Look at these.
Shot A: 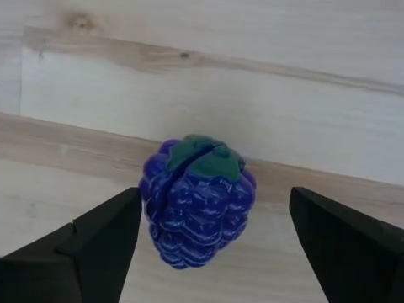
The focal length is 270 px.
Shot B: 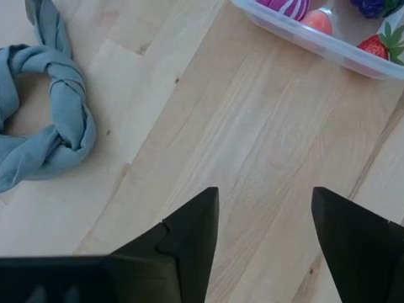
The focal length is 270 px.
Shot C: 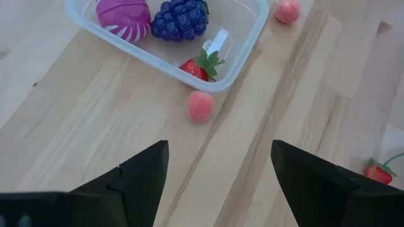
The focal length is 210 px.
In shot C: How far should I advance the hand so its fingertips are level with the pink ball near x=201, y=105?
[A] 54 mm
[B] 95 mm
[B] 95 mm
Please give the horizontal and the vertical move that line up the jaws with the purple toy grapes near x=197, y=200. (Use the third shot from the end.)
8 mm to the left; 3 mm up
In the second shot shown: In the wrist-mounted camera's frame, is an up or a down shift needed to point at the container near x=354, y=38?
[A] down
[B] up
[B] up
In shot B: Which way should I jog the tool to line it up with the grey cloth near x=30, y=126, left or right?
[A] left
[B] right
[A] left
